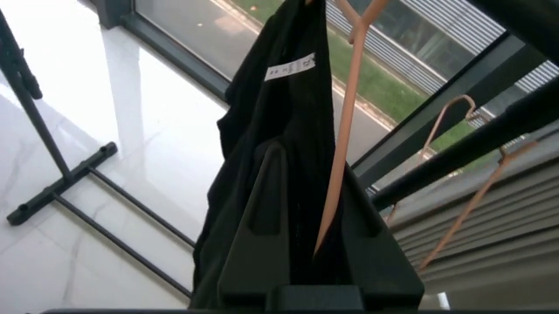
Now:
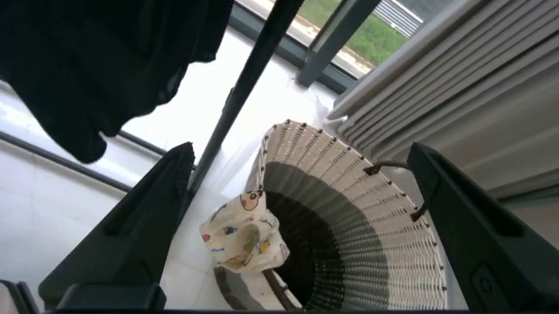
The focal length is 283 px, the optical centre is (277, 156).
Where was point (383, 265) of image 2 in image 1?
out of view
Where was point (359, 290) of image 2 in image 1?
out of view
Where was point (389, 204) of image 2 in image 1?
out of view
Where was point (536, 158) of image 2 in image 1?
out of view
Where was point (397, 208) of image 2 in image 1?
out of view
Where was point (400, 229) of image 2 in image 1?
out of view
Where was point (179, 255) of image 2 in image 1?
out of view
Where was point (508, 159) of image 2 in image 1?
out of view
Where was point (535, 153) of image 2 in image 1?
out of view
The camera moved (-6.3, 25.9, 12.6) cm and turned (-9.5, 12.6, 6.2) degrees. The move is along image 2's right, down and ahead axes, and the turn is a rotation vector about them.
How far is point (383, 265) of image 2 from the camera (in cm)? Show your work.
Same point in image 1: out of view, so can't triangulate
Estimated depth: about 71.0 cm
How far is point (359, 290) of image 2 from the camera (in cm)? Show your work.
Same point in image 1: out of view, so can't triangulate
Estimated depth: about 76.1 cm
